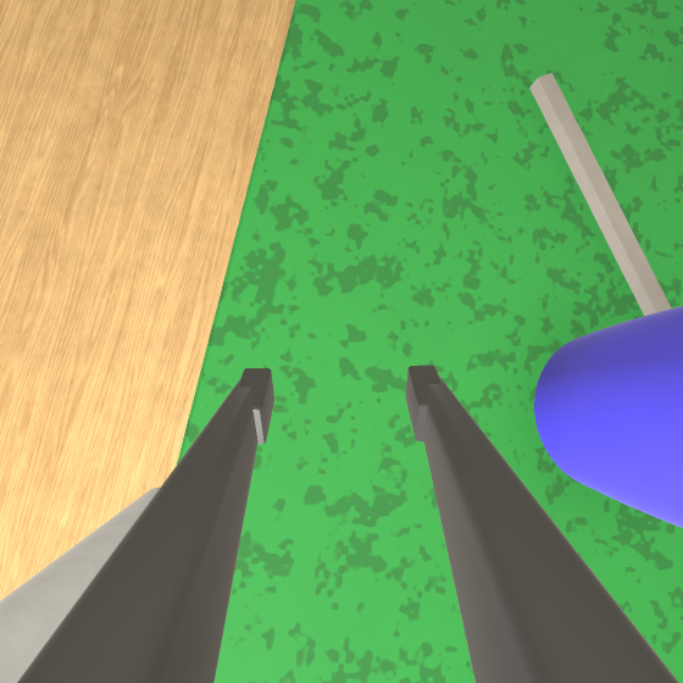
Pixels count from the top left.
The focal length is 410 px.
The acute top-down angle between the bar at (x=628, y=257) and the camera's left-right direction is 65 degrees.
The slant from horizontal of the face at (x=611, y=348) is 87 degrees.
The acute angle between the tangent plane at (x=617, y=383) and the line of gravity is 2 degrees.
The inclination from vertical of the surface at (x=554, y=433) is 6 degrees.
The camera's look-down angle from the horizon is 79 degrees.
